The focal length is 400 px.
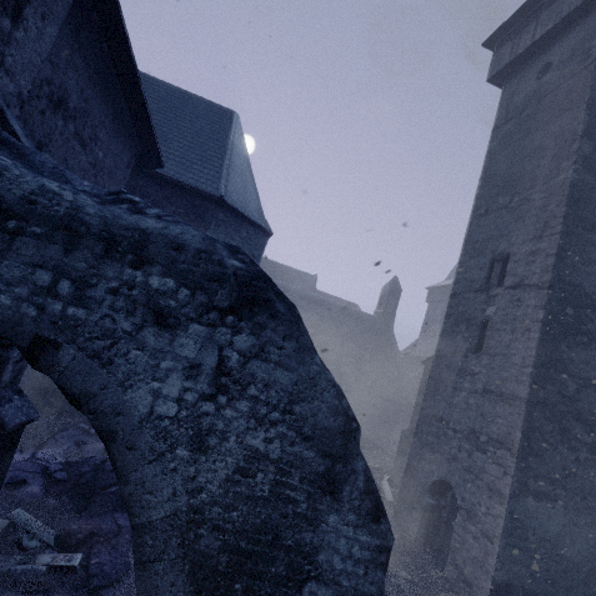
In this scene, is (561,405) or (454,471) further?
(454,471)

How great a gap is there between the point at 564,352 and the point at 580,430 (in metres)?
1.49

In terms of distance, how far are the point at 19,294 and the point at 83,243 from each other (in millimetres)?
449

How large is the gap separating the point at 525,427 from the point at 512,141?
25.3 ft

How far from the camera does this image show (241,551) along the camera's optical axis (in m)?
2.20

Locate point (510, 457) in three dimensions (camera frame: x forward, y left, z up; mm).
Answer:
(8086, -3975, -3001)

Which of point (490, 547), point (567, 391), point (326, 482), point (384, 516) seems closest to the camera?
point (326, 482)

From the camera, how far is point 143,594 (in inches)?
83.0

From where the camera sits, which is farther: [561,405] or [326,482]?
[561,405]

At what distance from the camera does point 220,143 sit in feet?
47.9

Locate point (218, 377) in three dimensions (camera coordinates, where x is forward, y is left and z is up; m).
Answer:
(2.30, 0.47, -0.45)

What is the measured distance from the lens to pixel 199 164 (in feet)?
43.8

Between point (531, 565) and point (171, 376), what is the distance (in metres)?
8.61

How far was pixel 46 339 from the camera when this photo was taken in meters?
2.17

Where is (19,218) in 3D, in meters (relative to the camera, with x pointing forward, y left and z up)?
(2.21, 1.65, 0.47)

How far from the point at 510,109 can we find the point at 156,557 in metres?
13.9

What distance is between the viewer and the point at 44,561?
451 centimetres

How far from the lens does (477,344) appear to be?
9.98m

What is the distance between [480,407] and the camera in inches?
363

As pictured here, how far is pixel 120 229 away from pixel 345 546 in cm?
222

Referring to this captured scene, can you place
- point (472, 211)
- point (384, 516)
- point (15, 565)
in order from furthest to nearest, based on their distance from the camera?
point (472, 211), point (15, 565), point (384, 516)

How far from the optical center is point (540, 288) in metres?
8.74
